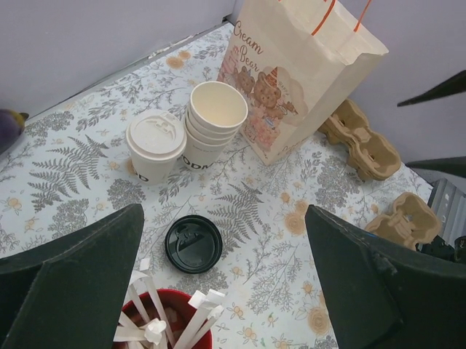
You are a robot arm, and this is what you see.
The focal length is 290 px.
[request] If the gripper moves 200 mm in the direction it points, is it still short of the black lid @ 193,240, or not?
[reply] Nope.
[request] With respect to the gripper, is the black lid @ 193,240 located on the left or on the right? Reply in plain English.
[reply] Left.
[request] if the hand moves 740 mm straight ahead, does it still fall short of the paper bag @ 300,54
[reply] Nope.
[request] After going 90 mm forward, am I still short of the cup @ 156,134?
[reply] Yep.
